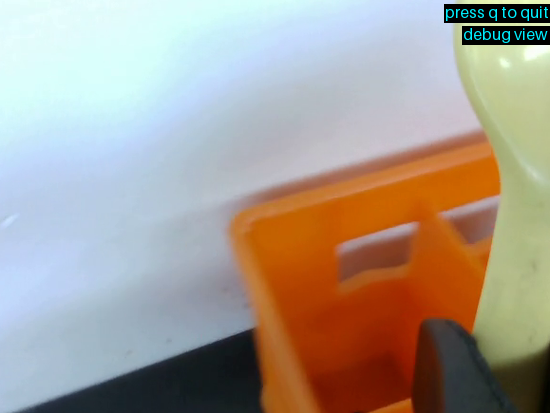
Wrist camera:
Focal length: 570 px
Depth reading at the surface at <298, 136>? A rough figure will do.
The camera is separated from the surface at <298, 136> by 228 mm.
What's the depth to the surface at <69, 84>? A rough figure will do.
The distance between the lens and the surface at <69, 84> is 183 mm.
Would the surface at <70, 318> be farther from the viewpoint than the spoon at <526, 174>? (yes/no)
Yes
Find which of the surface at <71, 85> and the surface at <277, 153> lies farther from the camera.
Comparing the surface at <71, 85> with the surface at <277, 153>, the object at greater depth is the surface at <277, 153>.
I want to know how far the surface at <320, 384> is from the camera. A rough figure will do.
From the lens, the surface at <320, 384> is about 299 mm away.
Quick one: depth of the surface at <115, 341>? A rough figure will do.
The z-distance from the camera to the surface at <115, 341> is 288 mm.
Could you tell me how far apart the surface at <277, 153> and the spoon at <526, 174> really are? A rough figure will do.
Between the surface at <277, 153> and the spoon at <526, 174>, the distance is 125 mm.
